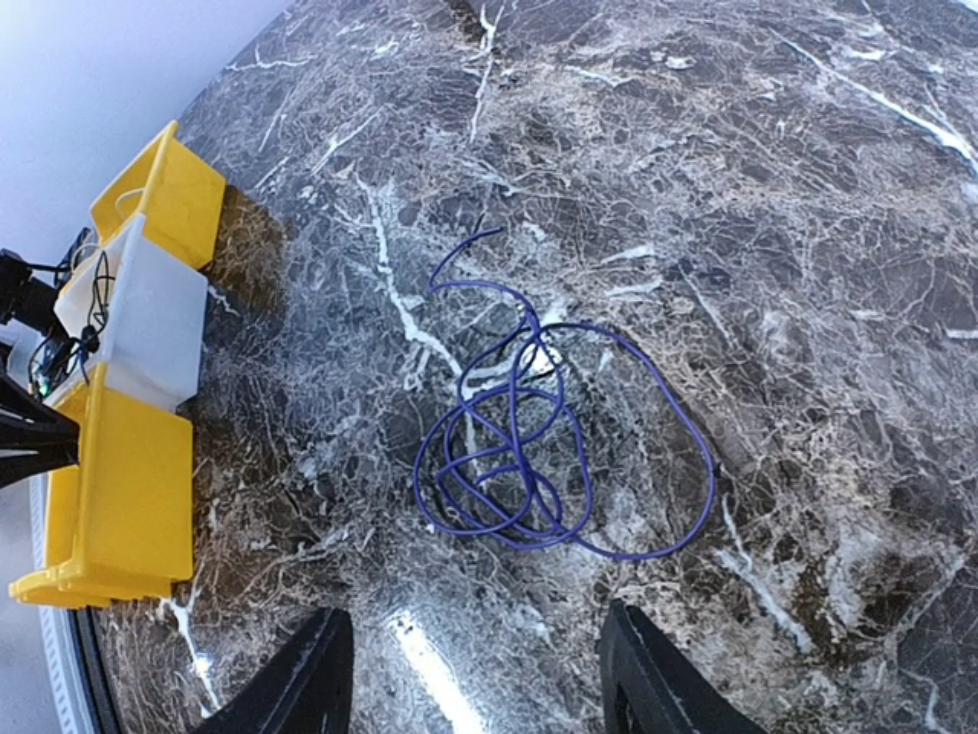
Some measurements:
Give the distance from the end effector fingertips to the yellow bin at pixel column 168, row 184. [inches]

About 15.5 inches.

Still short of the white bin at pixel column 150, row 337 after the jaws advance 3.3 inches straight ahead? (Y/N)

Y.

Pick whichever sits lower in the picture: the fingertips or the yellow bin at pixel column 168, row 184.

The fingertips.

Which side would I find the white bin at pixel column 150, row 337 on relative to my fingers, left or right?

Left.

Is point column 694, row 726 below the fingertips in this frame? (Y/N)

Y.

